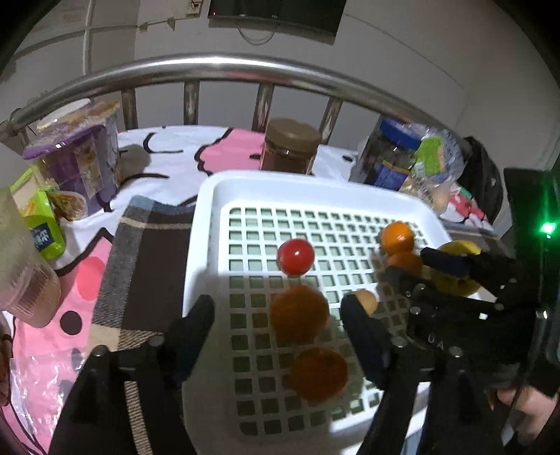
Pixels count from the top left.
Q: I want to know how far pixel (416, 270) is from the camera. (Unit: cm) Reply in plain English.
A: In this image, the depth of pixel (416, 270) is roughly 16.8cm.
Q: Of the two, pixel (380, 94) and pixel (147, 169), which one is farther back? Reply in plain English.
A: Of pixel (380, 94) and pixel (147, 169), the more remote from the camera is pixel (380, 94).
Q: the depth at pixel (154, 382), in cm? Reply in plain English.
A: The distance from the camera to pixel (154, 382) is 4.9cm.
